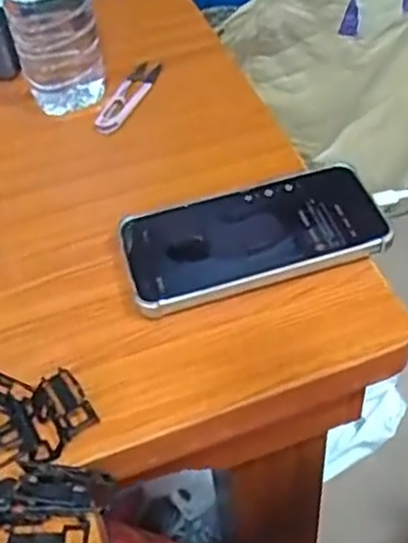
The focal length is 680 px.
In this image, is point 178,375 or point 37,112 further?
point 37,112

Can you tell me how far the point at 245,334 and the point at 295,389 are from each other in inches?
1.76

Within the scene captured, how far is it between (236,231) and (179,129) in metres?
0.137

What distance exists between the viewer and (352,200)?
1.447ft

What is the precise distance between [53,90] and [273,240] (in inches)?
9.88

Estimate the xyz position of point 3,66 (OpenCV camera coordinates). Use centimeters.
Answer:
(-17.1, -17.7, 59.6)

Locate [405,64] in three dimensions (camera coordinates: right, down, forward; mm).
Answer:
(283, -291, 929)

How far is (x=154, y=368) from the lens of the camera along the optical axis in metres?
0.396

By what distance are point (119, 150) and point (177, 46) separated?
0.507 feet

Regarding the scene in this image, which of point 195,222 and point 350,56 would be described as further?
point 350,56

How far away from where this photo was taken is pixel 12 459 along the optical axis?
361mm

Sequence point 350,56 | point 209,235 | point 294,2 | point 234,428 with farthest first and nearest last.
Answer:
point 350,56
point 294,2
point 209,235
point 234,428

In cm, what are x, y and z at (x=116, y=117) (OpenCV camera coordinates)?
(-6.8, -12.2, 54.0)

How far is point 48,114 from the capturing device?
0.563 meters

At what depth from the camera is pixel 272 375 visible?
1.262ft

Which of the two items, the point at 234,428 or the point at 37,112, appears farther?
the point at 37,112

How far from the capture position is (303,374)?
38.3cm

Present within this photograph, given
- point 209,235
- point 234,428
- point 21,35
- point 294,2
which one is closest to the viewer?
point 234,428

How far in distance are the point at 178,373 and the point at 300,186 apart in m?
0.158

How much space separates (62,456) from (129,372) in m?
0.059

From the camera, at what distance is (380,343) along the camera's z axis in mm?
391

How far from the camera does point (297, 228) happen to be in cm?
43.4

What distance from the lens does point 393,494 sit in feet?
3.094
